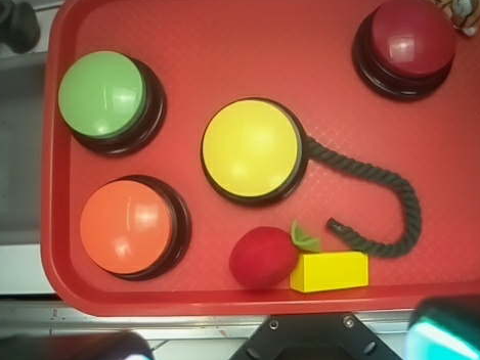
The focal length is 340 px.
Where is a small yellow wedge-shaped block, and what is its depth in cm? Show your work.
Position in the image: (329, 272)
Edge pixels: (327, 253), (331, 289)
Size in the image = √((331 - 327)² + (289 - 253)²) = 36 px
Real size ≈ 2.9 cm
Distance from the camera = focal length × real size / size in the image = 340 × 2.9 / 36 = 27.4 cm
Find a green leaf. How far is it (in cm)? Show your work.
Position in the image: (303, 239)
Edge pixels: (291, 229), (320, 251)
Size in the image = √((320 - 291)² + (251 - 229)²) = 36 px
Real size ≈ 2.8 cm
Distance from the camera = focal length × real size / size in the image = 340 × 2.8 / 36 = 26.4 cm
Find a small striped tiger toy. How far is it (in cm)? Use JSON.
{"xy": [456, 1], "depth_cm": 27.4}
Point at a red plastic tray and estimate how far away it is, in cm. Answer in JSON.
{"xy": [284, 19], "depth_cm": 29.2}
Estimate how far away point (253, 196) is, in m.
0.258
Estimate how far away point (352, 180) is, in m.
0.287
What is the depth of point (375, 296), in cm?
27.4
